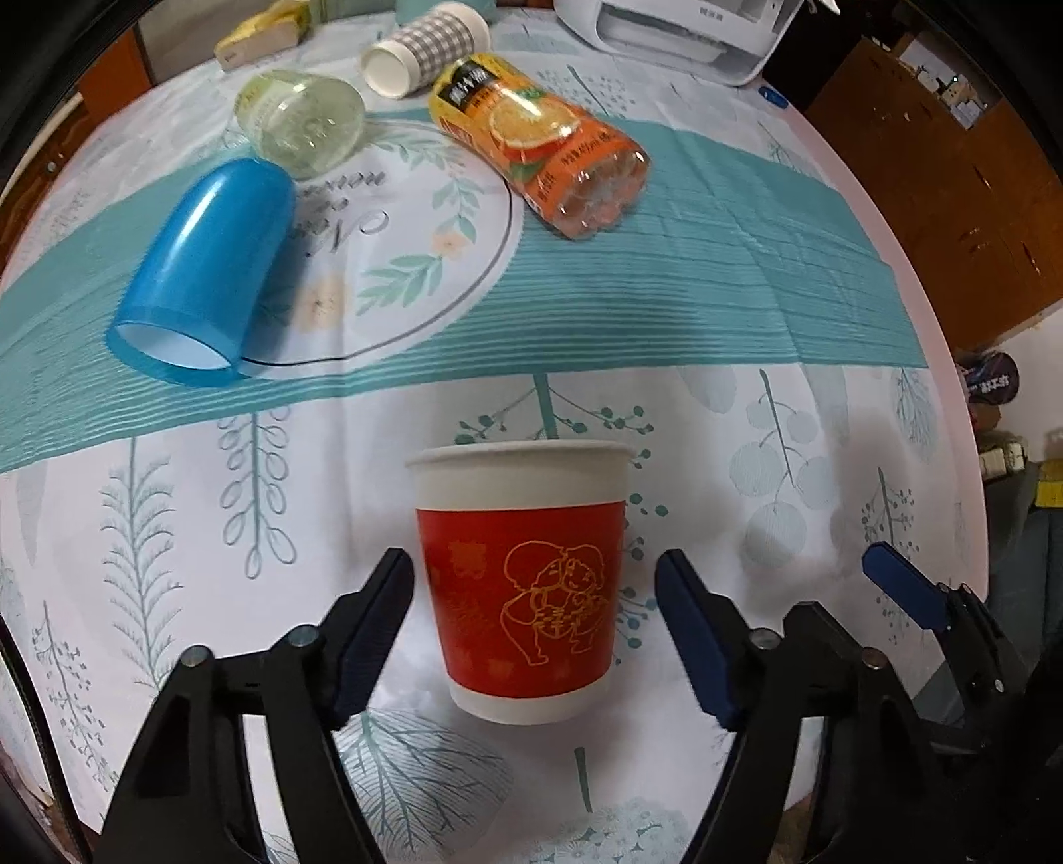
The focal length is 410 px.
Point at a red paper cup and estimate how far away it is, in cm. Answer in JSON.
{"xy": [522, 523], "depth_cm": 9.3}
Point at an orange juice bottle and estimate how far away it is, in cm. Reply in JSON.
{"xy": [577, 169], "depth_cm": 14.4}
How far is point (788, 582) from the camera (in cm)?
17.0
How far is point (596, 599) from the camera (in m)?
0.10
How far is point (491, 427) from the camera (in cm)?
16.3
